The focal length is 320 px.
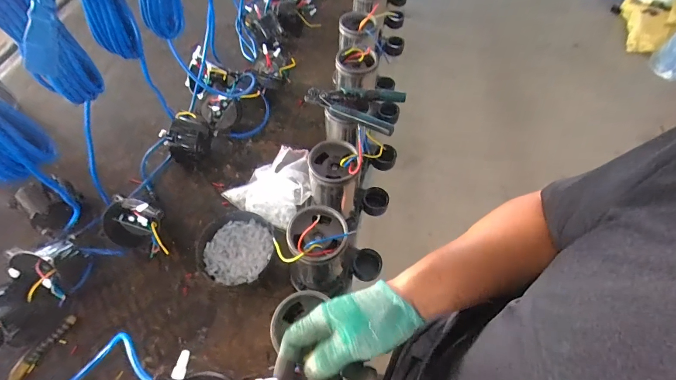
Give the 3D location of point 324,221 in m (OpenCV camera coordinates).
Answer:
(-0.021, 0.049, 0.504)

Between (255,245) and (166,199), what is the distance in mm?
224

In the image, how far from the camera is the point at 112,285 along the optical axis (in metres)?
0.60

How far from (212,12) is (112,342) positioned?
63.0 centimetres

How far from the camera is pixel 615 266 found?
208 mm

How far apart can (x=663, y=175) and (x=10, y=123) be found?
1.848 feet

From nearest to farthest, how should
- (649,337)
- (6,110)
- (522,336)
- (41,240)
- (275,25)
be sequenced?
1. (649,337)
2. (522,336)
3. (6,110)
4. (41,240)
5. (275,25)

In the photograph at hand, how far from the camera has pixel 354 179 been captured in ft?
1.74

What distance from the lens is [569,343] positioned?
20.5 centimetres

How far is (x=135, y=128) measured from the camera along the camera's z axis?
30.97 inches

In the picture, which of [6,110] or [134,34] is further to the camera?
[134,34]

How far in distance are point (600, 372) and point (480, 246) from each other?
0.18m

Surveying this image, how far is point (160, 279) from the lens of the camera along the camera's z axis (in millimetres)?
606

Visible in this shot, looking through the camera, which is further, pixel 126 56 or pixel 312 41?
pixel 312 41

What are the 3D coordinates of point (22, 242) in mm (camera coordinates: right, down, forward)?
(-597, 99, 612)

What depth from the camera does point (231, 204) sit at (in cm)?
69.8

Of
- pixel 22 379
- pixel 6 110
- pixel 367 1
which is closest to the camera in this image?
pixel 6 110

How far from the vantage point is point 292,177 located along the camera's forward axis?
0.61m

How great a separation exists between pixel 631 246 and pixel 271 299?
51.5 cm

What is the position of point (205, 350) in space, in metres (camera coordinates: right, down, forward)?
(-0.225, 0.273, 0.550)

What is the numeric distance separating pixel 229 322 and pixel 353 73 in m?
0.54

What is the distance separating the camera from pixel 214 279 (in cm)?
59.8

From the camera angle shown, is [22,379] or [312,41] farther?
[312,41]
